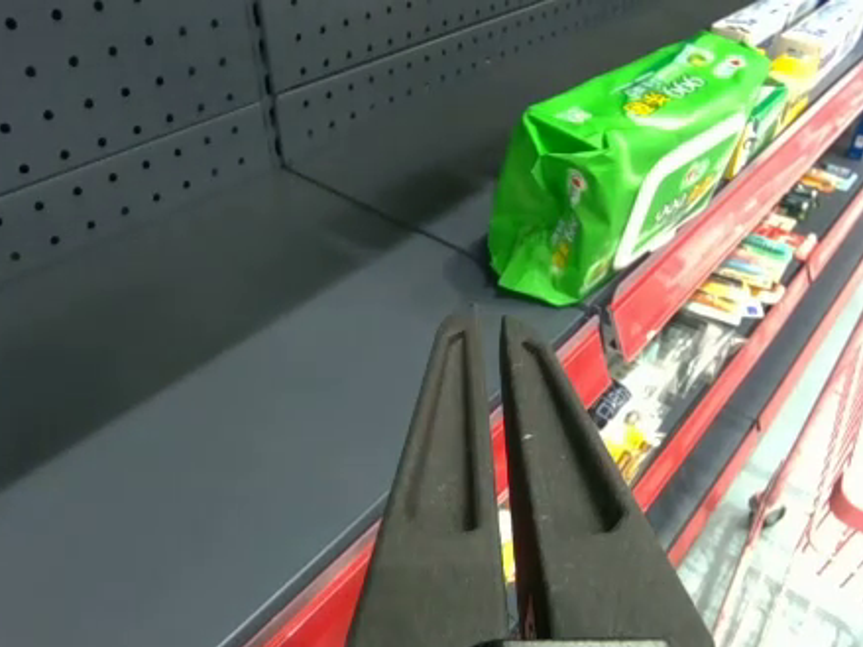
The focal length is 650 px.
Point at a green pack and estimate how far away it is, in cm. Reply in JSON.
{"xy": [630, 160], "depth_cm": 32.3}
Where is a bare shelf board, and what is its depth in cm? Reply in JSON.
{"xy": [187, 453], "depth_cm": 32.0}
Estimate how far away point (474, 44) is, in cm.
67.9
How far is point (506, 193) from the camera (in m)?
0.364
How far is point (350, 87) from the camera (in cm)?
58.4
